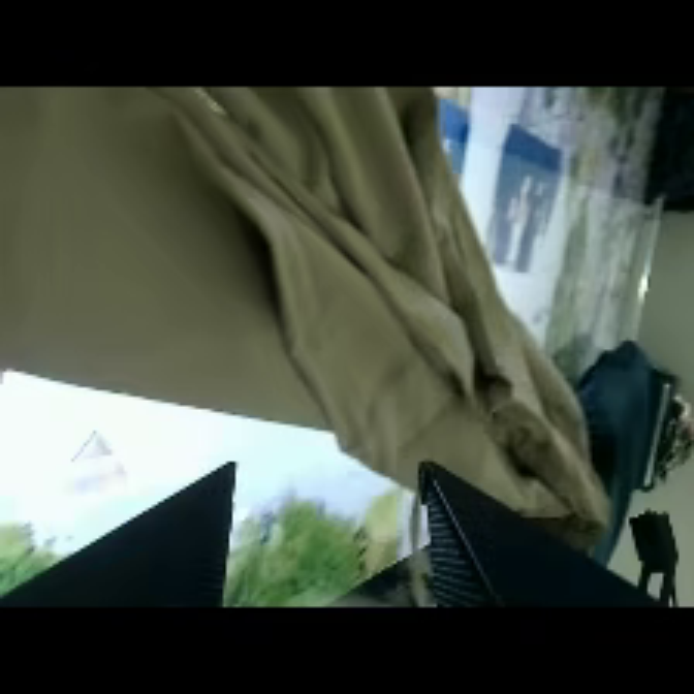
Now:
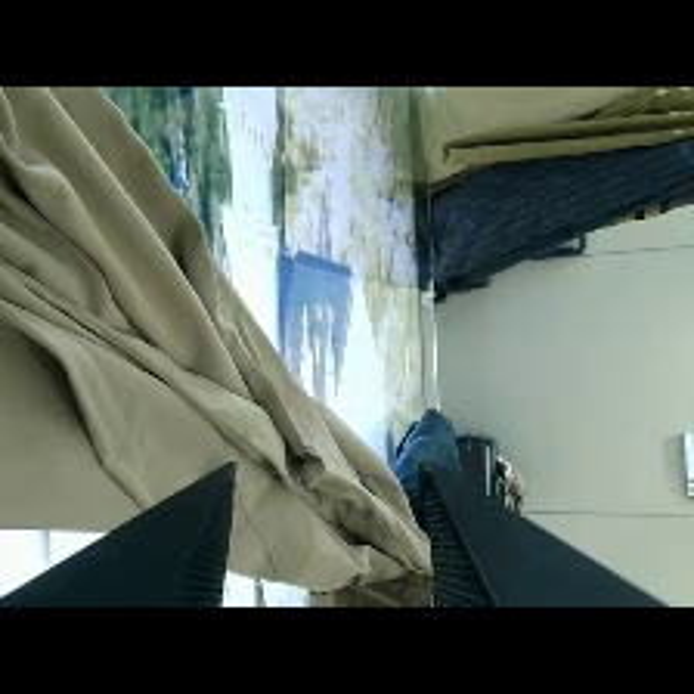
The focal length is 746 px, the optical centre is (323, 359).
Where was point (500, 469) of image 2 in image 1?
[676, 410]
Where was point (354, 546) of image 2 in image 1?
[523, 478]
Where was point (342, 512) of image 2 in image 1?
[516, 440]
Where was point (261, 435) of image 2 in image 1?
[453, 347]
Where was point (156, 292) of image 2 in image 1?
[375, 174]
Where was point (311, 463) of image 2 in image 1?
[499, 385]
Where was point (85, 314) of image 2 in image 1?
[298, 188]
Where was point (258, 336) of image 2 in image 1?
[471, 237]
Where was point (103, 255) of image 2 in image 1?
[329, 125]
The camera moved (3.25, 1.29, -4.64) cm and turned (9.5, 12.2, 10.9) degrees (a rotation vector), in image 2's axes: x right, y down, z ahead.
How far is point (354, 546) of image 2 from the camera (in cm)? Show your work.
Match in image 1: (523, 478)
Lens distortion: small
With the camera's turn undone = (523, 478) rotated by (-9.5, -12.2, -10.9) degrees = (395, 577)
Disparity in x = 395 - 354 = 41 px
Pixels from centre = 395 - 323 = 72 px
Depth = (focal length × move right - pixels from centre × move ahead) / disparity = (746 × 3.25 - 72 × (-4.64)) / 41 = (2424.5 - (-334.08)) / 41 = 2758.58 / 41 = 67.3 cm
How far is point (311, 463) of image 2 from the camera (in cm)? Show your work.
Match in image 1: (499, 385)
Lens distortion: small
With the camera's turn undone = (499, 385) rotated by (-9.5, -12.2, -10.9) degrees = (353, 489)
Disparity in x = 353 - 311 = 42 px
Pixels from centre = 353 - 323 = 30 px
Depth = (focal length × move right - pixels from centre × move ahead) / disparity = (746 × 3.25 - 30 × (-4.64)) / 42 = (2424.5 - (-139.2)) / 42 = 2563.7 / 42 = 61.0 cm
